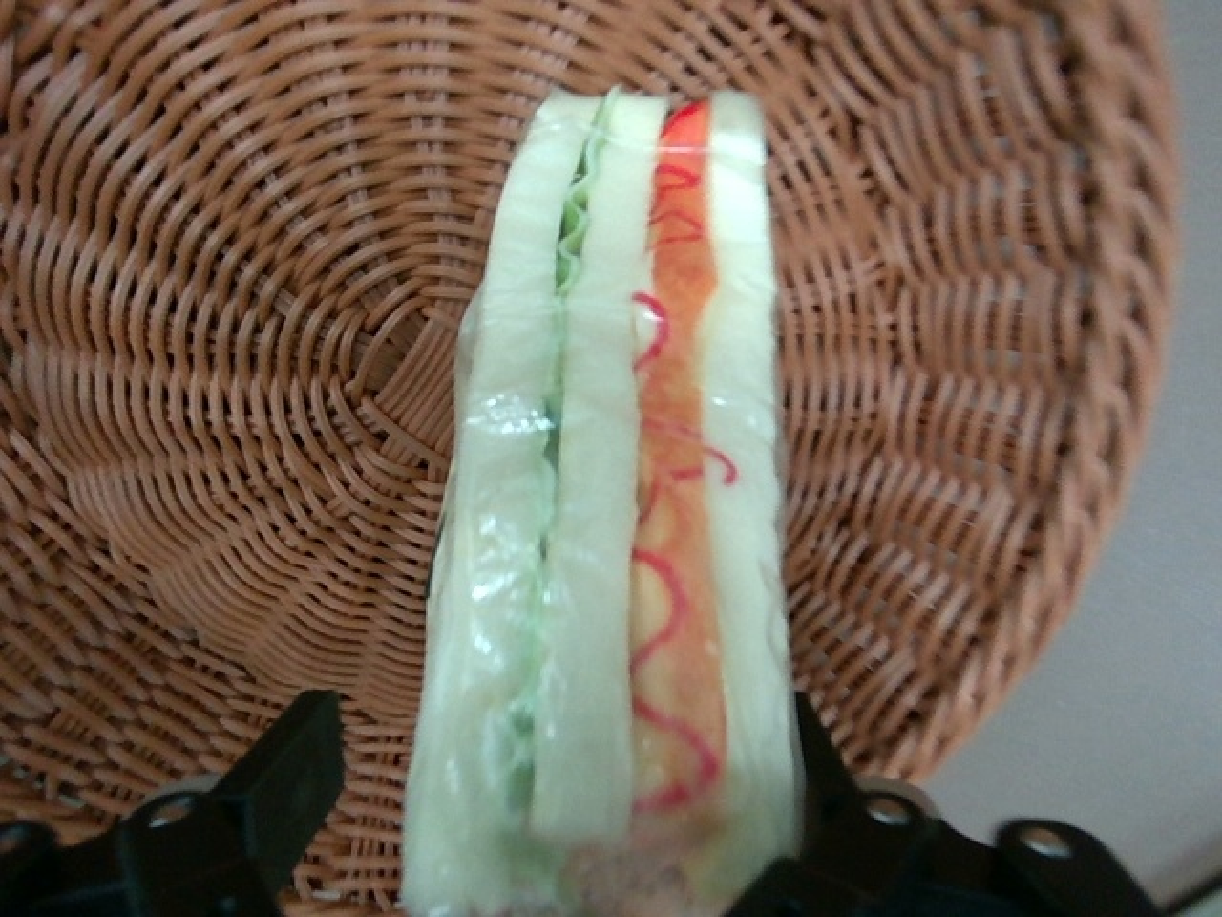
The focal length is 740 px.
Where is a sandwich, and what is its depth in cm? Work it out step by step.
Pixel: (611, 518)
Edges: (445, 503), (781, 503)
Span in the image = 781 - 445 = 336 px
Real span ≈ 5.2 cm
Depth = focal length × real span / span in the image = 740 × 5.2 / 336 = 11.5 cm
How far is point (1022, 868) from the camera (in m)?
0.092
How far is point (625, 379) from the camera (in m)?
0.118
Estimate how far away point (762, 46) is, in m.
0.159
